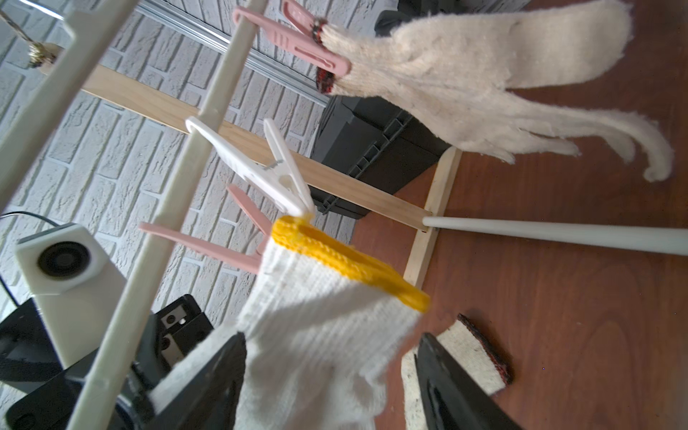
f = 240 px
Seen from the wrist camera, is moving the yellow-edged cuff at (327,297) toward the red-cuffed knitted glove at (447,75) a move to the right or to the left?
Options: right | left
right
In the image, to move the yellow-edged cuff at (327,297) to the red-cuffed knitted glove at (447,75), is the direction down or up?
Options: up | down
up
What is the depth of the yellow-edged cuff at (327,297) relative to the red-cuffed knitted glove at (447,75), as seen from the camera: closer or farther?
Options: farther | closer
closer
